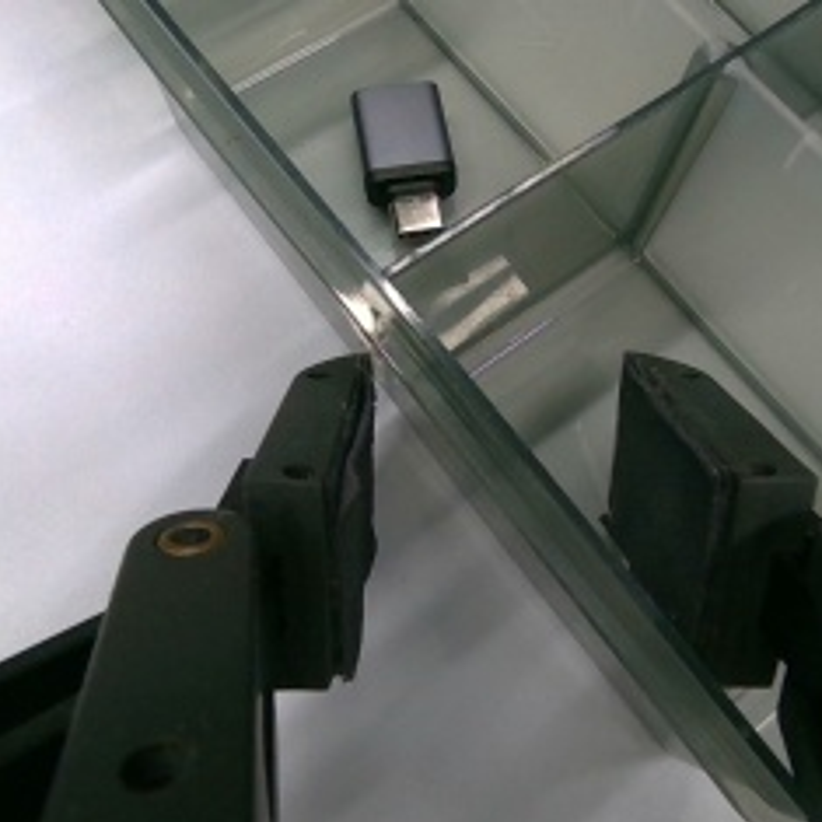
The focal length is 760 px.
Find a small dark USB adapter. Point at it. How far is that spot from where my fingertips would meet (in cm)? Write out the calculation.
Where the fingertips would meet: pixel (516, 463), depth ≈ 11.2 cm
Small dark USB adapter: pixel (400, 110), depth ≈ 12.1 cm
Ahead = object depth − fingertip depth = 12.1 − 11.2 = 0.9 cm
Right of the fingertips ≈ -1.8 cm
Down from the fingertips ≈ -5.6 cm
Distance = √(ahead² + right² + down²) = √(0.9² + (-1.8)² + (-5.6)²) = 6.0 cm
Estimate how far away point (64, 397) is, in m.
0.11
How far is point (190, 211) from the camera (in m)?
0.12
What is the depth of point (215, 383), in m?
0.11
